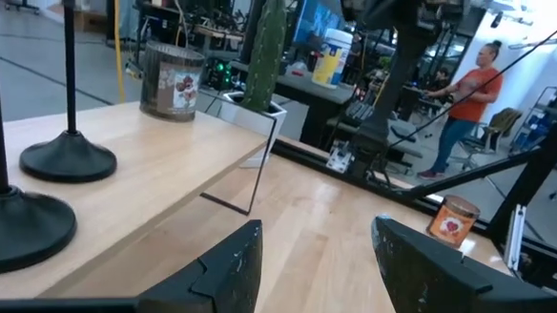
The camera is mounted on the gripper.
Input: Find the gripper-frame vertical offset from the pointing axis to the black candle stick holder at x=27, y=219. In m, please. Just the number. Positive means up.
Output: -0.030
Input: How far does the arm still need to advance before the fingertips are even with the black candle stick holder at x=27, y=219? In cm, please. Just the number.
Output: 6.2
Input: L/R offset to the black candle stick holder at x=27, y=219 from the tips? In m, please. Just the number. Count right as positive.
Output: -0.162
